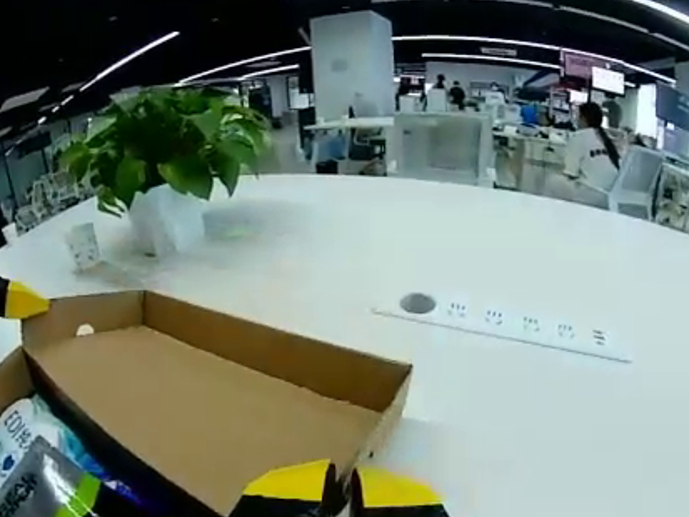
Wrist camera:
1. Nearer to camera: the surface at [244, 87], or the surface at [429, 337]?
surface at [429, 337]
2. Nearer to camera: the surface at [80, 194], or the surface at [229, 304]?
surface at [229, 304]
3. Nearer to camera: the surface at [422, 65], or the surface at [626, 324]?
surface at [626, 324]
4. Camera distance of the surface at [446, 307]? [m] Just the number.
0.377
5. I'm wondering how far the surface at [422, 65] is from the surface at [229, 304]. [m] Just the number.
6.858
